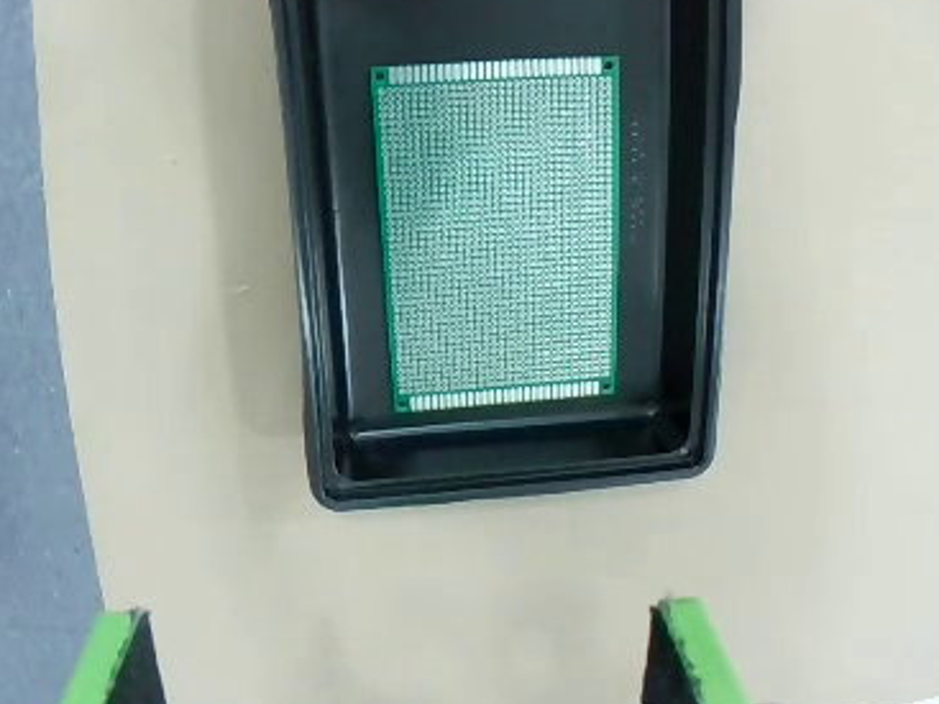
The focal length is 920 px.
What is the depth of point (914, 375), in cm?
33.4
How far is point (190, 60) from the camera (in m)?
0.276
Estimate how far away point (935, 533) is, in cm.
36.7
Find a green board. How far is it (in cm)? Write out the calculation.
Location: (495, 149)
Edge pixels: (494, 62), (515, 402)
Size in pixels = √((515 − 494)² + (402 − 62)²) = 341 px
Physical size ≈ 11.8 cm
Distance from the camera = focal length × physical size ÷ size in pixels = 920 × 11.8 ÷ 341 = 31.8 cm
